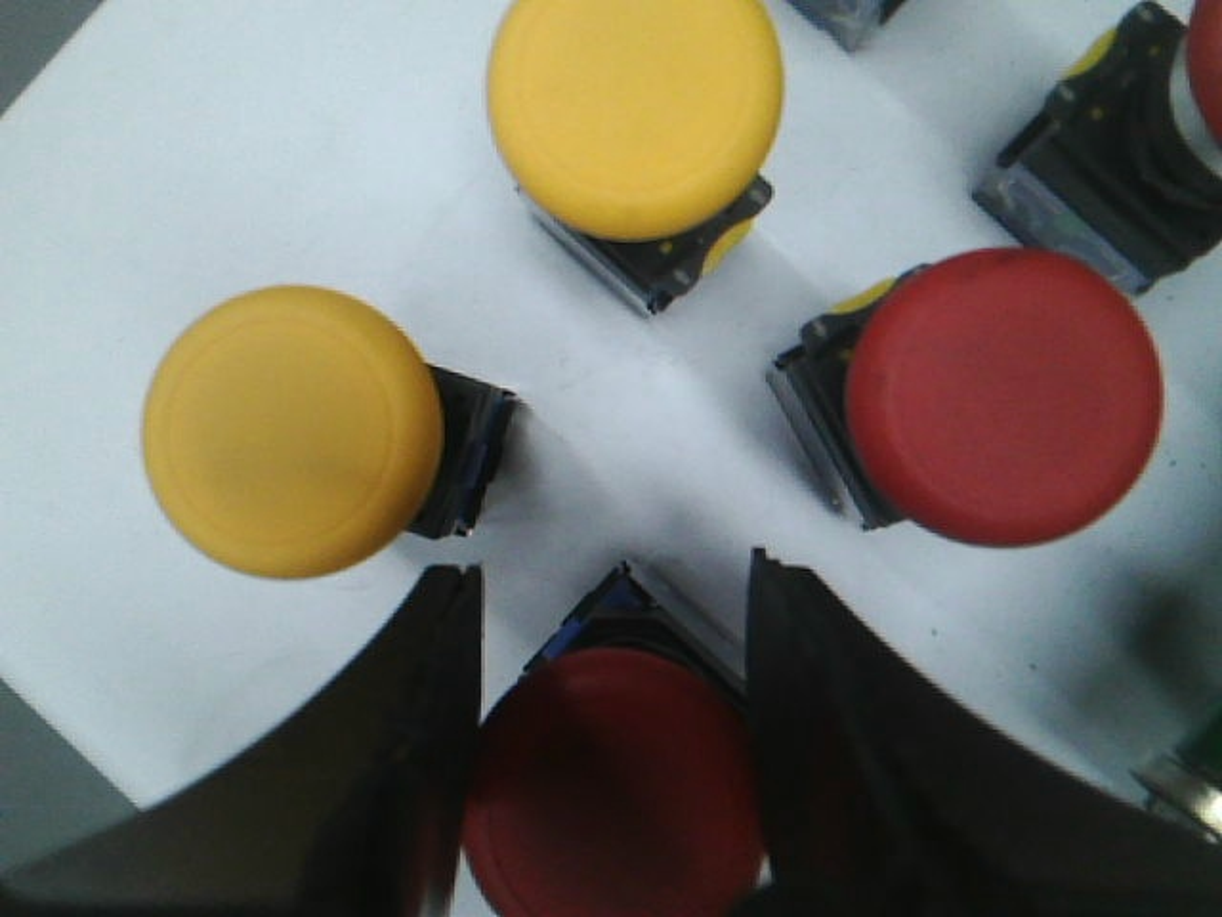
[request] will need to grip the yellow button @ column 294, row 405, how wide is it
Give it in cm. No need to be exact. Just the number.
[reply] 4
[request] What's the minimum gripper opening that fits around the red button @ column 1003, row 396 in cm? No need to be exact. Just the number.
[reply] 4
